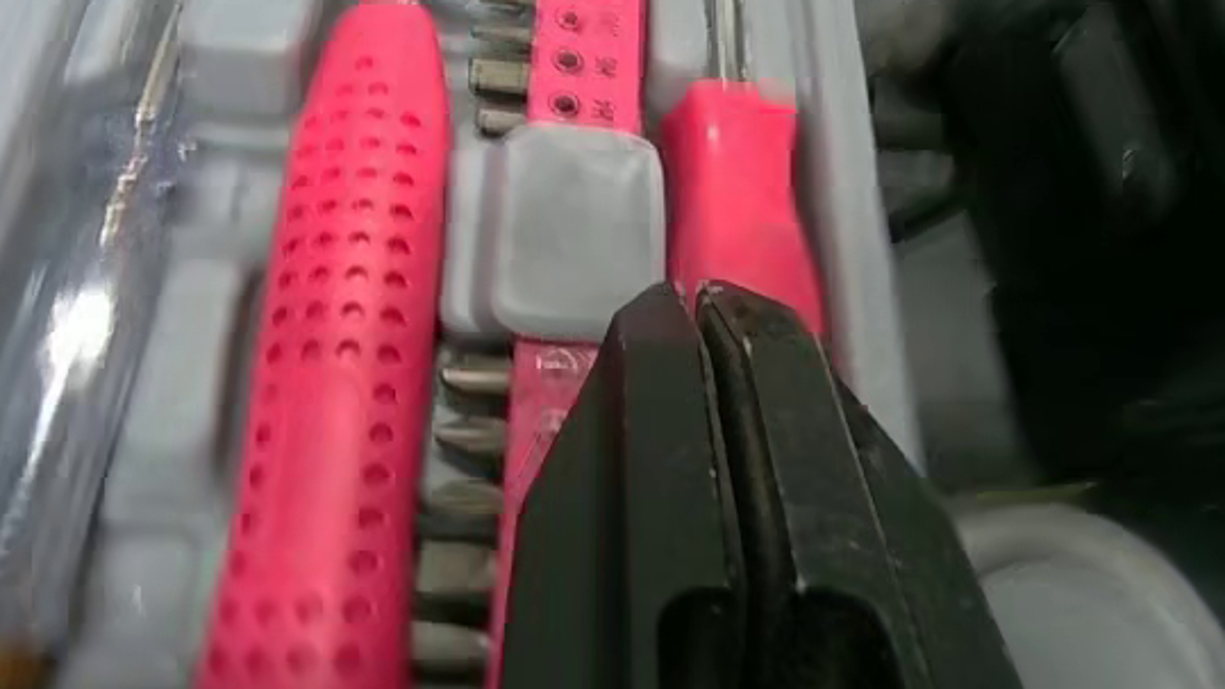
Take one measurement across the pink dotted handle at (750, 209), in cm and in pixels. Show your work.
Physical size ≈ 1.6 cm
Endpoints: (671, 219), (795, 204)
Size in pixels = √((795 − 671)² + (219 − 204)²) = 125 px
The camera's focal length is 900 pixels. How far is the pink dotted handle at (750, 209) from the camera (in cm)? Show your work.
Depth = focal length × physical size / size in pixels = 900 × 1.6 / 125 = 11.5 cm
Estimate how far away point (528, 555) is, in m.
0.062
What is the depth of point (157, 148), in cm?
11.2
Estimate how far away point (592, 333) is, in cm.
10.2
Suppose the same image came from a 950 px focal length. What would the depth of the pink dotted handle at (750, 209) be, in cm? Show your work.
Depth = focal length × physical size / size in pixels = 950 × 1.6 / 125 = 12.2 cm
